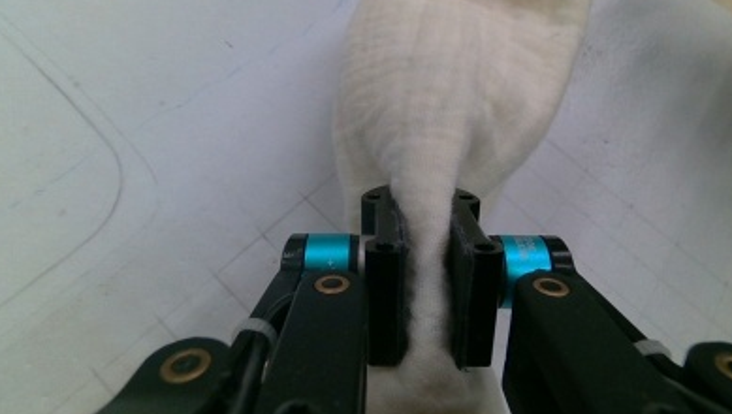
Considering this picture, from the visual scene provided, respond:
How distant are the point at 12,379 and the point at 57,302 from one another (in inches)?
0.81

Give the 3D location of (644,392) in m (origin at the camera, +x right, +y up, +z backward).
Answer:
(0.033, -0.022, -0.048)

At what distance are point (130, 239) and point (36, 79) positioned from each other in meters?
0.072

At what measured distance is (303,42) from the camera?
177 millimetres

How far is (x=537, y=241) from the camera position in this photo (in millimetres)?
83

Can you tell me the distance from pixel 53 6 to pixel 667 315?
10.52 inches

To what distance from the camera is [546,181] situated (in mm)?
171

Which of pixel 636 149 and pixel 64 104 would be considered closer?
pixel 64 104

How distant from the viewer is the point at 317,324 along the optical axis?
6.1 centimetres

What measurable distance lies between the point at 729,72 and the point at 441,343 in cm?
26.6

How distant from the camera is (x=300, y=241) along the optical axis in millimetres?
85

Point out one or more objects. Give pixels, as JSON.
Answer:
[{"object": "cloth", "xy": [458, 89]}]

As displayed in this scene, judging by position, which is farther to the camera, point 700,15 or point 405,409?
point 700,15

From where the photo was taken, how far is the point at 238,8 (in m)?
0.178

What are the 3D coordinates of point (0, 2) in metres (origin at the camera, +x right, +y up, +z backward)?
(-0.137, 0.077, -0.156)

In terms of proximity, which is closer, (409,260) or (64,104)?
(409,260)

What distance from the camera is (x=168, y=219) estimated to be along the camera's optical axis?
0.134 metres

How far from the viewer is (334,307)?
0.213 feet
